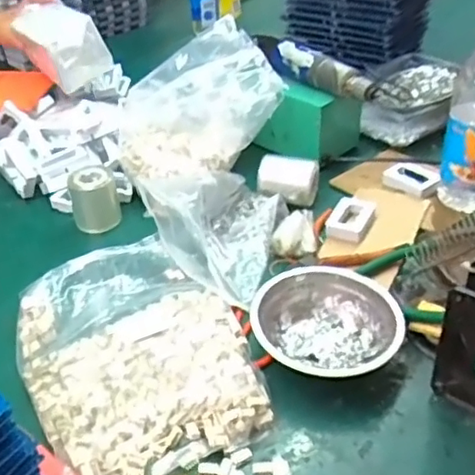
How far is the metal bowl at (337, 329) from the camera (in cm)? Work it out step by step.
Edges: (250, 322), (406, 322)
Real size ≈ 14.0 cm
Size in pixels = 406 - 250 = 156 px
Focal length ≈ 610 px
Depth = focal length × real size / size in pixels = 610 × 14.0 / 156 = 54.7 cm
